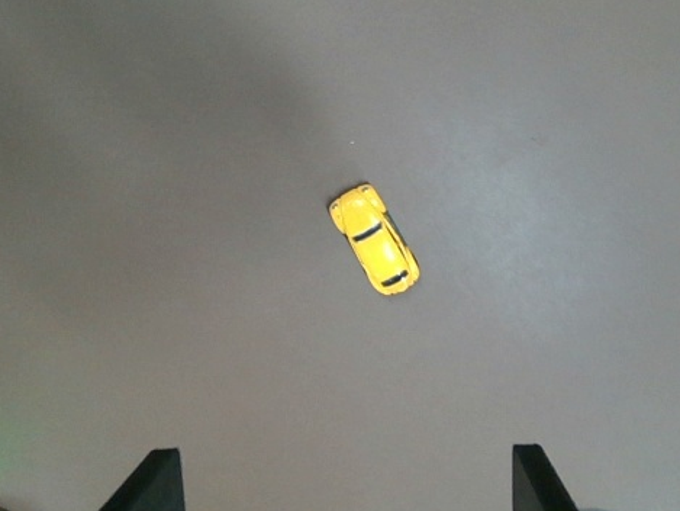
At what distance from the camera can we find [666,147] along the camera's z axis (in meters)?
0.483

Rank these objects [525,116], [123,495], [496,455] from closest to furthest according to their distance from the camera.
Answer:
[123,495], [525,116], [496,455]

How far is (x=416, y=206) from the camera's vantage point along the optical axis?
0.512 meters

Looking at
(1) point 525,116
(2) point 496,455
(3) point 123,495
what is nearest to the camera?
(3) point 123,495

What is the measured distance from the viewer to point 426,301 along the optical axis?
1.745 feet

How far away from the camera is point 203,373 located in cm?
56.3

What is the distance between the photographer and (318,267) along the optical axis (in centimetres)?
53.2

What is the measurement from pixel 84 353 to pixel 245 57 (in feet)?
1.059

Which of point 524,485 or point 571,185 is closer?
point 524,485

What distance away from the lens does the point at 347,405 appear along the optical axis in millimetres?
562

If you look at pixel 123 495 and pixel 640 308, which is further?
pixel 640 308

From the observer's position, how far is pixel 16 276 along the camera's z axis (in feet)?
1.792

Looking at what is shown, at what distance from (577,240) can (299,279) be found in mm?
264

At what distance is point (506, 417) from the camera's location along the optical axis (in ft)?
1.818

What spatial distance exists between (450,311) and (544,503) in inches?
16.57

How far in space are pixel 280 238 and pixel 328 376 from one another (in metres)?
0.144

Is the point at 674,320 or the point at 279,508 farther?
the point at 279,508

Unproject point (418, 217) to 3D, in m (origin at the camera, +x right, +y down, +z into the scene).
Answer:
(0.073, -0.035, 0.514)

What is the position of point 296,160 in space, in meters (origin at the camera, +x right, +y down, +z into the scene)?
(-0.038, -0.085, 0.509)

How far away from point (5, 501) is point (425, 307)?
474 millimetres

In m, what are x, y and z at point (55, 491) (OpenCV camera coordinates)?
(-0.289, 0.241, 0.598)

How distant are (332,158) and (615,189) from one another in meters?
0.261

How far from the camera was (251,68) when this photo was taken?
0.493 m
